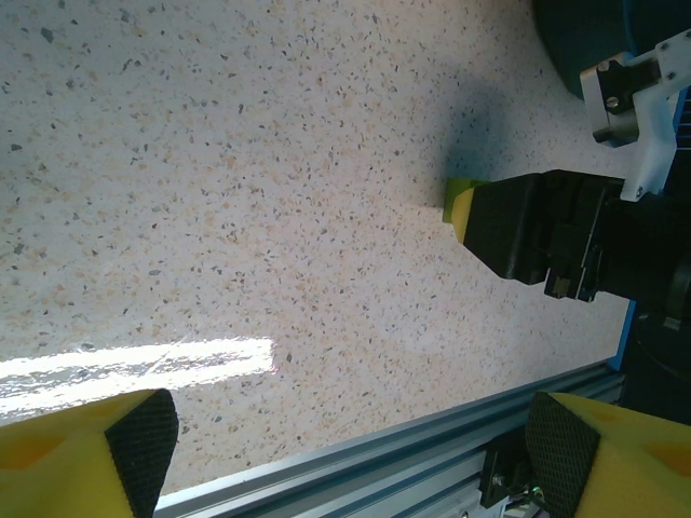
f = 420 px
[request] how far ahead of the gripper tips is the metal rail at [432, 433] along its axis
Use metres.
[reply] 0.176 m
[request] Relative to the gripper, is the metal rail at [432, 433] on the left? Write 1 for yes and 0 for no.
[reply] 0
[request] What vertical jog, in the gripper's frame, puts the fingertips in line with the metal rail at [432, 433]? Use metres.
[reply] 0.213 m down
